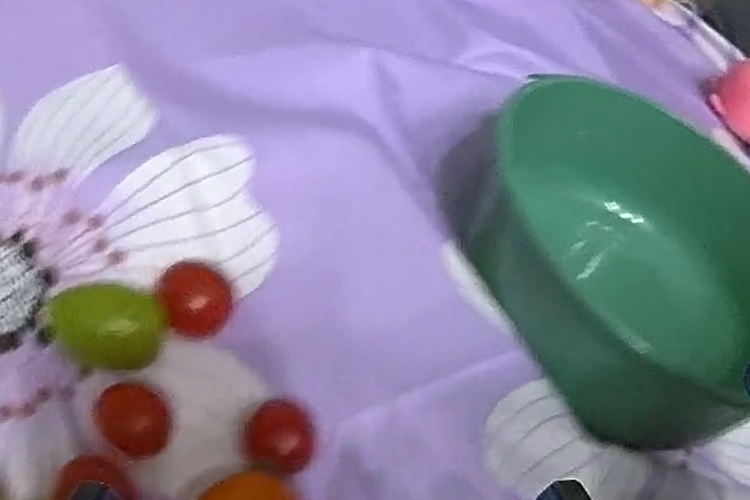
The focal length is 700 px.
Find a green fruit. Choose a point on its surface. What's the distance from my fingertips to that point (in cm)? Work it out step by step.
Where the fingertips would meet: at (336, 487), depth ≈ 13.1 cm
Green fruit: at (109, 324), depth ≈ 24.1 cm
Ahead = object depth − fingertip depth = 24.1 − 13.1 = 11.0 cm
Right of the fingertips ≈ -8.1 cm
Down from the fingertips ≈ -2.8 cm
Total distance = √(ahead² + right² + down²) = √(11.0² + (-8.1)² + (-2.8)²) = 13.9 cm
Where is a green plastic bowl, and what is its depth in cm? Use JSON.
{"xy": [646, 268], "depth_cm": 39.3}
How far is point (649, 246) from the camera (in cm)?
39.8
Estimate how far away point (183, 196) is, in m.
0.290
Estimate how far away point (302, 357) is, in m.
0.282
